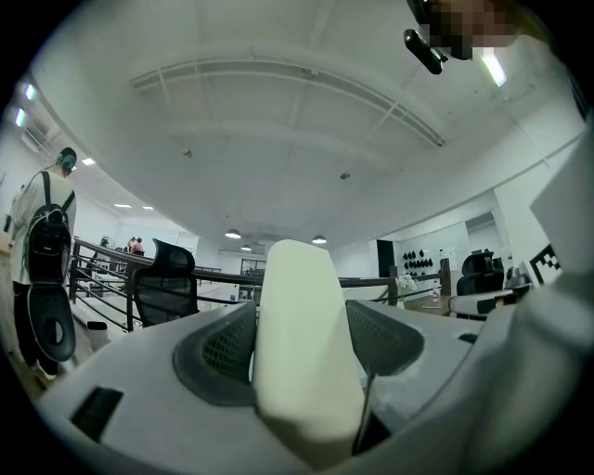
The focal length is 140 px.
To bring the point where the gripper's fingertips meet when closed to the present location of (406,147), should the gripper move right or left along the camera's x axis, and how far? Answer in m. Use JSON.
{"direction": "right", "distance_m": 2.241}

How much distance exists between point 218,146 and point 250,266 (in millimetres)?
5585

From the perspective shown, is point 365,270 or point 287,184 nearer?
point 287,184

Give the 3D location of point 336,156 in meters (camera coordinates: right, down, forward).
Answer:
(0.799, -1.709, 2.757)

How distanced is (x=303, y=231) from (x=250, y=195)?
2.85 meters

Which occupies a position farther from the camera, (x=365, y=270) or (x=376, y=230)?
(x=365, y=270)

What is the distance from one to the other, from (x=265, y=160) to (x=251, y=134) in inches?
27.44

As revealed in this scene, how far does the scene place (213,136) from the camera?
2.16 m

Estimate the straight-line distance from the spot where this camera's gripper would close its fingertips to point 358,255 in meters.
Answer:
5.24

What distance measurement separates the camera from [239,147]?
249.9 cm

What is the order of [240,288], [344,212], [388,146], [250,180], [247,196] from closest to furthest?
1. [388,146]
2. [250,180]
3. [247,196]
4. [344,212]
5. [240,288]

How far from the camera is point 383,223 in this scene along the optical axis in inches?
130.51

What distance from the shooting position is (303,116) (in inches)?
77.70

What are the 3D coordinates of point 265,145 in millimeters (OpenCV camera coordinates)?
(-683, -1825, 2519)

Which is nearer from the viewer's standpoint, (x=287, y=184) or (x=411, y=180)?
(x=411, y=180)

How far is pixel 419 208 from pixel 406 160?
1165mm

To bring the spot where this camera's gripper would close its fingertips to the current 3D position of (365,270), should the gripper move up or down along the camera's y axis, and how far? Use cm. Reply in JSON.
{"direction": "down", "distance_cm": 116.6}

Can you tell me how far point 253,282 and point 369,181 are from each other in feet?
12.14

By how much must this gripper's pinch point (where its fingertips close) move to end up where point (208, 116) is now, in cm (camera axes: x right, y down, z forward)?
(-161.8, -215.1, 165.2)

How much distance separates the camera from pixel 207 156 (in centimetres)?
255.1

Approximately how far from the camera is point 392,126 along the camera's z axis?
1.90 meters

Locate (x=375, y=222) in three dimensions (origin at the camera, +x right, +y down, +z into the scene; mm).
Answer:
(2085, -350, 3574)

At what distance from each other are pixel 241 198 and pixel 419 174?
15.357ft

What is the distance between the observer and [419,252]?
3873 mm

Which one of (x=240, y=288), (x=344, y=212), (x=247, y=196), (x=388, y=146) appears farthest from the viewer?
(x=240, y=288)

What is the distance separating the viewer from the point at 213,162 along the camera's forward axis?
2748mm

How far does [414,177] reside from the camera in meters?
2.48
